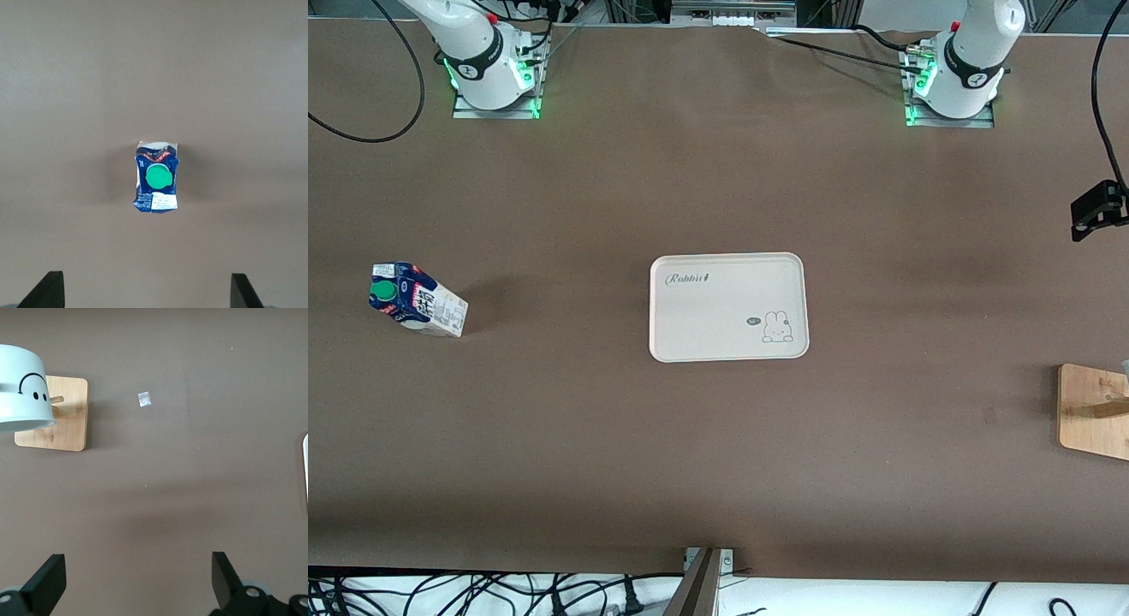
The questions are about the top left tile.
Hey, how wide's the milk located at (156,178)?
[a] 3 cm
[b] 5 cm

[b] 5 cm

Range to the milk located at (156,178)?
[a] 38 cm
[b] 22 cm

[a] 38 cm

